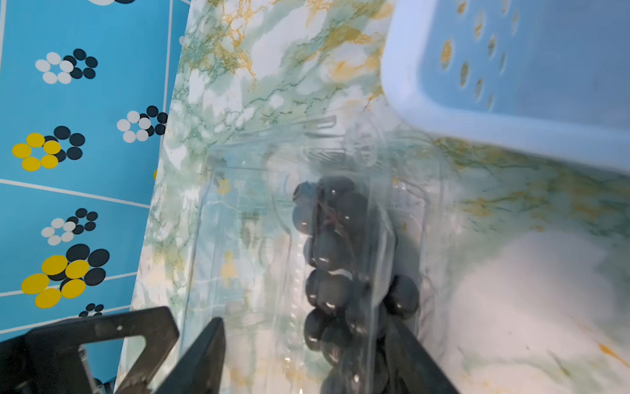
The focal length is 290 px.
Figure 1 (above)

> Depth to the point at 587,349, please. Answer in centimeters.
11.8 centimeters
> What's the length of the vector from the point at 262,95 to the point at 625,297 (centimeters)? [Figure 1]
23.8 centimeters
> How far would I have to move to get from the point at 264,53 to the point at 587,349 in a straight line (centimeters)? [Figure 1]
26.3 centimeters
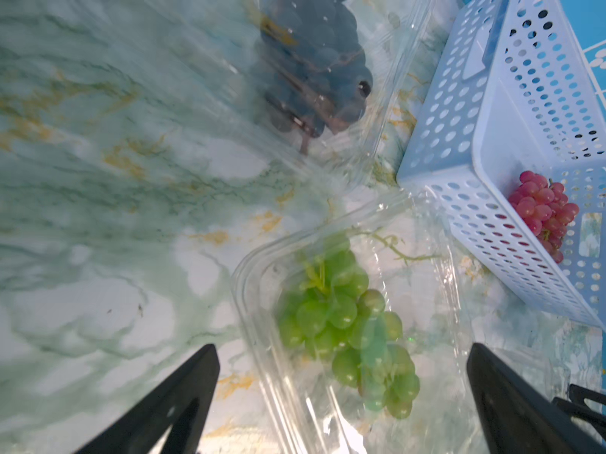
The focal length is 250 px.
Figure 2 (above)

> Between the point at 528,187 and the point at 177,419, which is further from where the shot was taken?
the point at 528,187
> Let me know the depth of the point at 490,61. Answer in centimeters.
16.5 centimeters
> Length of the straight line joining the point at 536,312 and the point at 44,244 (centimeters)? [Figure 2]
53.2 centimeters
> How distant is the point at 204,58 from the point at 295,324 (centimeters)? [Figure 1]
29.2 centimeters
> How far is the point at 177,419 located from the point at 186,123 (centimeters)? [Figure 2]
13.3 centimeters
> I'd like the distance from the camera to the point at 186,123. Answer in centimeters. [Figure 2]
15.5 centimeters
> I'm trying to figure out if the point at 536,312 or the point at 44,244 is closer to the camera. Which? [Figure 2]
the point at 44,244
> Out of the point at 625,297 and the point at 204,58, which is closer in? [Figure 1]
the point at 625,297
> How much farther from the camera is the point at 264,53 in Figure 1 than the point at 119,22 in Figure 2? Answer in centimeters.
10.9 centimeters
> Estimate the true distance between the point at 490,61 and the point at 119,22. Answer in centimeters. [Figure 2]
23.4 centimeters
